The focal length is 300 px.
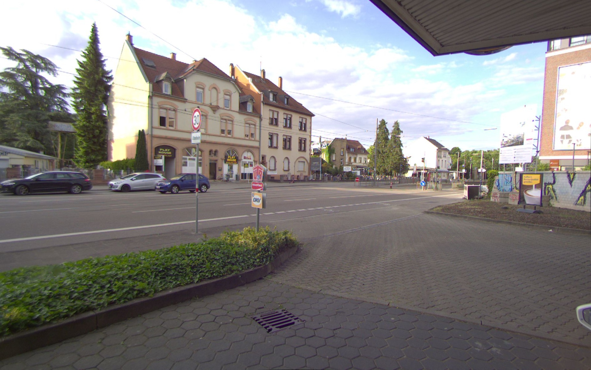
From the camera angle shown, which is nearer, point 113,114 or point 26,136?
point 113,114

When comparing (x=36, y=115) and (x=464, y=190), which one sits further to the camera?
(x=36, y=115)

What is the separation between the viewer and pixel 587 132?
30259 mm

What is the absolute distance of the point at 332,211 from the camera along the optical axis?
45.9 ft

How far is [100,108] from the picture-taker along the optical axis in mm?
38811

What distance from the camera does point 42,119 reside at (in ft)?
201

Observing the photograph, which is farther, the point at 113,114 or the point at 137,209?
the point at 113,114

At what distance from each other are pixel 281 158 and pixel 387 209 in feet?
114

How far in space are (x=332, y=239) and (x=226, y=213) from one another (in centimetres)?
590

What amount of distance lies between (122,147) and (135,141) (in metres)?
6.63

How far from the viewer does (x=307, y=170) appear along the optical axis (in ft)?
176

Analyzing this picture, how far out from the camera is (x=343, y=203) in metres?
17.6

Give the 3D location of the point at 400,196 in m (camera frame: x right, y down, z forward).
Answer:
(7.78, 0.69, 23.00)

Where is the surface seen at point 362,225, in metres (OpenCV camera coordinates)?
(2.14, 1.23, 10.06)

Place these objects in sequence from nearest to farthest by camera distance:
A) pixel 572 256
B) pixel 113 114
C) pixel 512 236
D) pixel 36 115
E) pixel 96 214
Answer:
pixel 572 256
pixel 512 236
pixel 96 214
pixel 113 114
pixel 36 115

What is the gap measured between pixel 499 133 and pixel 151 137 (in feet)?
104

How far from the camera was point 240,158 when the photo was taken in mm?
42496

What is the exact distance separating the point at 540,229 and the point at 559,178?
9.66 metres

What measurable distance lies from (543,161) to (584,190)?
22.0 metres

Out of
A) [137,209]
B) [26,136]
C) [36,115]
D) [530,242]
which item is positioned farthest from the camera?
[36,115]

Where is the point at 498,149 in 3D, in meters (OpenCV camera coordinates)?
(12.72, -2.29, 19.18)

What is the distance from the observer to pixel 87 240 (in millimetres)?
7048

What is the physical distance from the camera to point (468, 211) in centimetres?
1196
